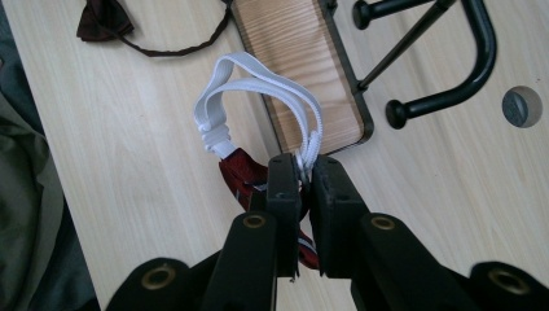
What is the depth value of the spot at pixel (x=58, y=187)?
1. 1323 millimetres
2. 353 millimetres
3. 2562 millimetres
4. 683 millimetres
2. 353 millimetres
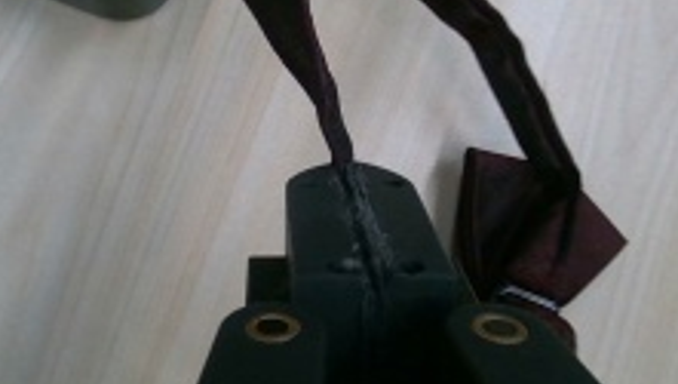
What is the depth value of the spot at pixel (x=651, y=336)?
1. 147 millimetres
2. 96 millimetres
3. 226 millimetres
3. 226 millimetres
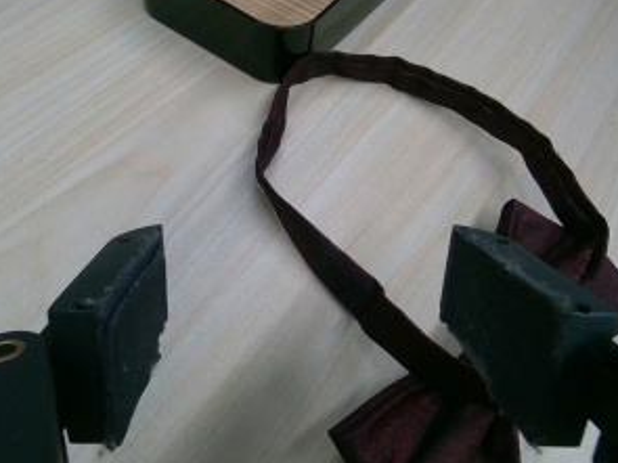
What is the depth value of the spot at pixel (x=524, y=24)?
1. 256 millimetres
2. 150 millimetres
1. 256 millimetres
